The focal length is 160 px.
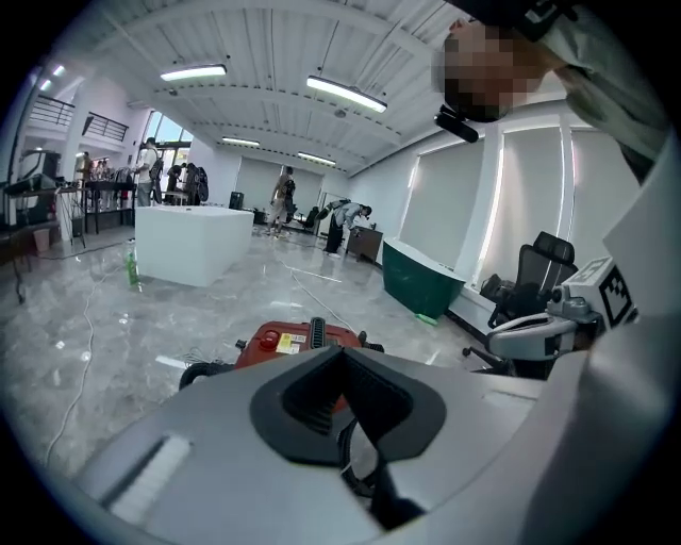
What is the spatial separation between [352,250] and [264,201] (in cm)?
434.2

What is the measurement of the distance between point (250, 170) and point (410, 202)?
5.787 m

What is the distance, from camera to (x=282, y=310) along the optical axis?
43.84 inches

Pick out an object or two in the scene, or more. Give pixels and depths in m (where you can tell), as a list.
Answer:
- white counter (190, 243): 0.916 m
- vacuum (293, 340)
- green tub (420, 278): 1.553 m

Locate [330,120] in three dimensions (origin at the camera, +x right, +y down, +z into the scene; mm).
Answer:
(-201, -3314, 2816)

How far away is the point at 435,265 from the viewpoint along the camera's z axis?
1.828m

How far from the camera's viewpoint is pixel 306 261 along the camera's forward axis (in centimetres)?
251.3

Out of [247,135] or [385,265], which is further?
[247,135]

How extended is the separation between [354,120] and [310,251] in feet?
9.281

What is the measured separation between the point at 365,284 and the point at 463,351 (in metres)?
1.374

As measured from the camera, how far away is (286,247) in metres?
3.142

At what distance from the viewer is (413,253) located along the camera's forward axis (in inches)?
84.37

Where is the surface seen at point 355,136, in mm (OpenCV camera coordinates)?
(414, -3304, 3321)

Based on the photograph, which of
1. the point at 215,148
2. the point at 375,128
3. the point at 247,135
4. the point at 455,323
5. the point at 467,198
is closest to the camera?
the point at 455,323

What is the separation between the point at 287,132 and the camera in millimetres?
3589

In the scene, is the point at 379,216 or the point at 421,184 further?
the point at 379,216

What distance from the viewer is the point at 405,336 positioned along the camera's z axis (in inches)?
45.87

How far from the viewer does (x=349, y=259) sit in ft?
11.798
